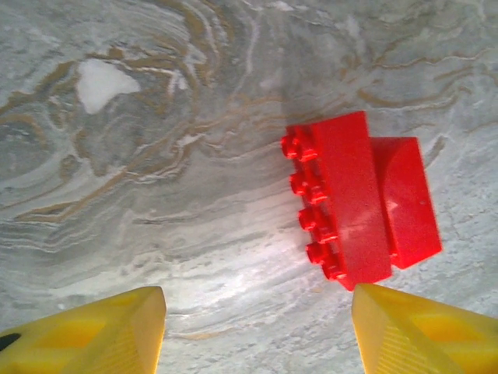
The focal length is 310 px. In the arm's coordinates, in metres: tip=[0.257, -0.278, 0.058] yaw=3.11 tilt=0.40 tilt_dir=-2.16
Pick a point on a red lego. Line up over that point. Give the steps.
Red lego: pixel (351, 205)
Spot straight below the gripper: (236, 256)
Gap right in the picture ~ 0.037 m
Gap up in the picture ~ 0.027 m
Picture right, in the arm's axes = (cos(yaw), sin(yaw)) = (cos(3.11), sin(3.11)) = (-1.000, 0.032)
Picture up, in the arm's axes = (-sin(yaw), cos(yaw)) = (-0.032, -1.000)
Move = gap right * picture right + gap up * picture up = 0.037 * (-1.000, 0.032) + 0.027 * (-0.032, -1.000) = (-0.038, -0.026) m
Target = tip + move = (0.257, -0.278) + (-0.038, -0.026) = (0.219, -0.304) m
Distance to move = sqrt((-0.038)**2 + (-0.026)**2) = 0.046 m
Lined up before the move (within 0.02 m)? 0.046 >= 0.02, so no
